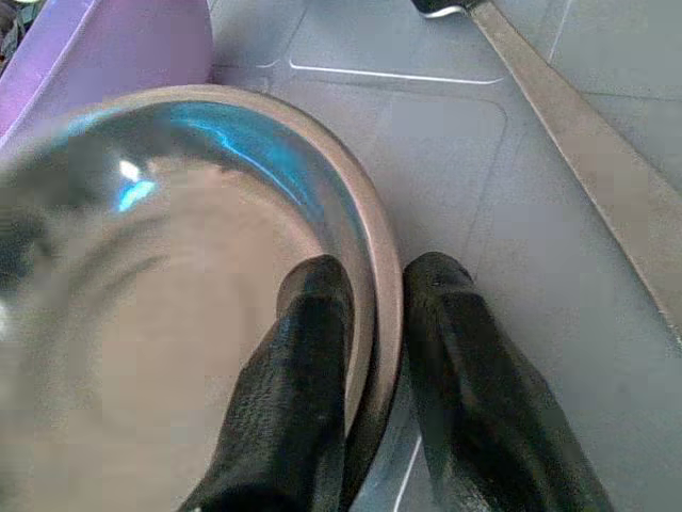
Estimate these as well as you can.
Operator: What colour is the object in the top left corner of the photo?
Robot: It is purple.
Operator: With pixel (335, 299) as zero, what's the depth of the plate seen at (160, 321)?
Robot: 61 millimeters.
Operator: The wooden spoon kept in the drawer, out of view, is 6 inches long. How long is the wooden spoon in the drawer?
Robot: 6 inches
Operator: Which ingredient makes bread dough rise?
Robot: Yeast
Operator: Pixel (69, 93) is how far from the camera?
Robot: 141 millimeters.
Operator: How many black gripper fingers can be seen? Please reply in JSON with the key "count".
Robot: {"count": 2}
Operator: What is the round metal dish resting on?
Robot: It is resting on a grey surface with lines and panels on it.
